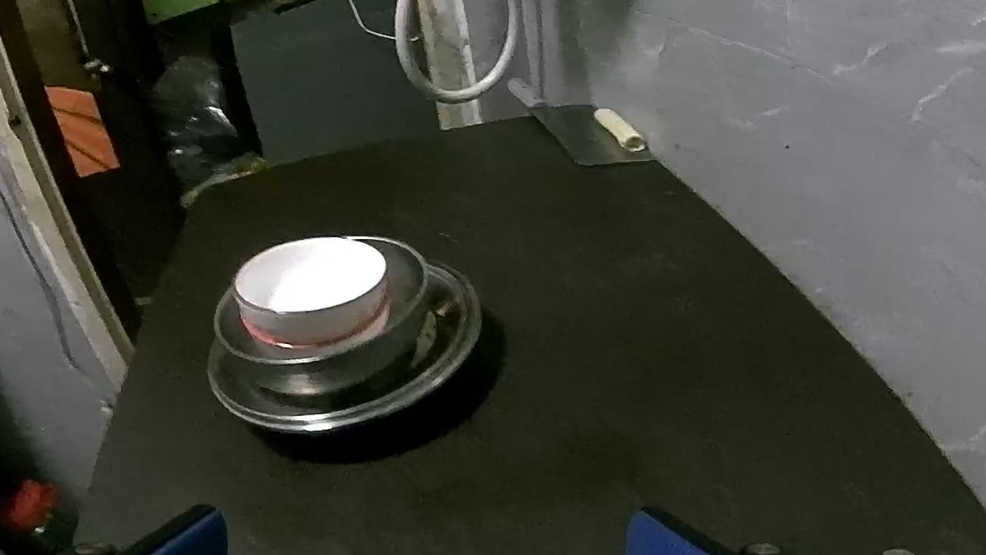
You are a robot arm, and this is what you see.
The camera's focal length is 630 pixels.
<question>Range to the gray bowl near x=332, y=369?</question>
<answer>About 0.331 m.</answer>
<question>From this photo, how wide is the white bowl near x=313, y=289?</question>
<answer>About 0.083 m.</answer>
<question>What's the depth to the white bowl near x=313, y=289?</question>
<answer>About 0.337 m.</answer>
